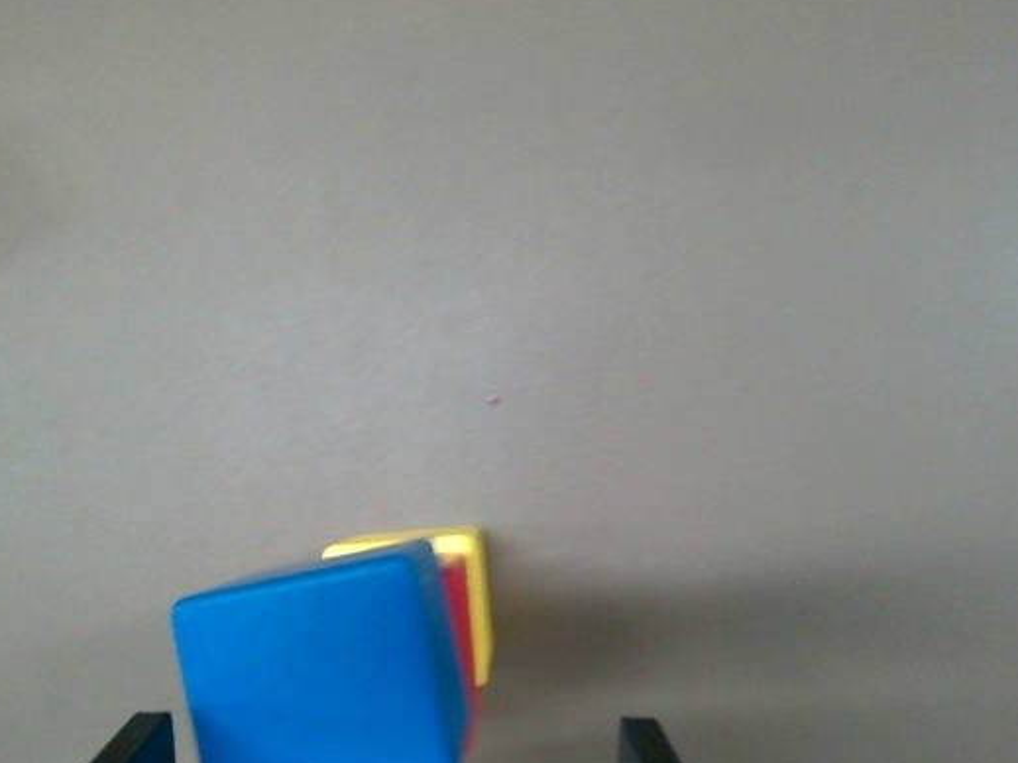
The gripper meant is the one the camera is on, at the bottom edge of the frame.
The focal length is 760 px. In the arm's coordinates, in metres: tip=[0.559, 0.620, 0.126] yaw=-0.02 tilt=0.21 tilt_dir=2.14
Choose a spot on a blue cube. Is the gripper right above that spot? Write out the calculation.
Blue cube: at (323, 704)
Where the gripper would land: (404, 738)
Gap right in the image ≈ -0.012 m
Gap up in the image ≈ 0.012 m
Image right, in the arm's axes = (cos(yaw), sin(yaw)) = (cos(-0.02), sin(-0.02)) = (1.000, -0.020)
Image up, in the arm's axes = (-sin(yaw), cos(yaw)) = (0.020, 1.000)
Move = gap right × image right + gap up × image up = -0.012 × (1.000, -0.020) + 0.012 × (0.020, 1.000) = (-0.012, 0.012) m
Goal = tip + move = (0.559, 0.620) + (-0.012, 0.012) = (0.547, 0.632) m
Distance to move = √((-0.012)² + 0.012²) = 0.017 m
Lined up (within 0.02 m)? 0.017 < 0.02, so yes
